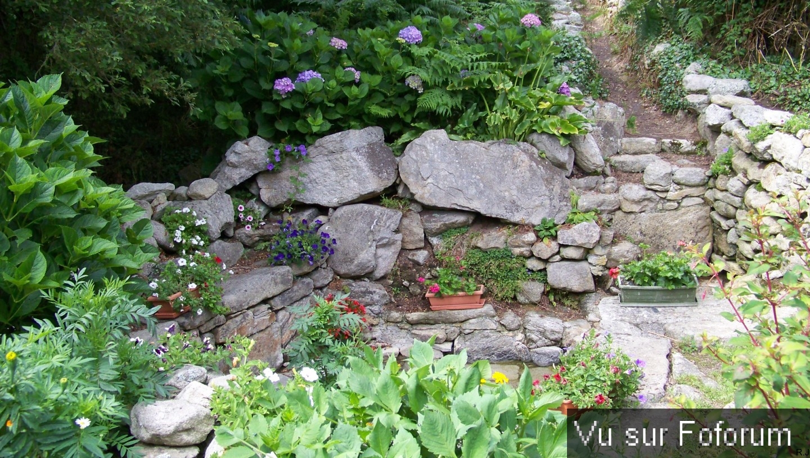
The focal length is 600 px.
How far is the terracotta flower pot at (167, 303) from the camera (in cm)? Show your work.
Endpoints: (147, 299), (198, 290)
Actual span ≈ 37.0 cm
Span in the image = √((198 - 147)² + (299 - 290)²) = 52 px
Depth = focal length · actual span / span in the image = 600 · 37.0 / 52 = 426.9 cm
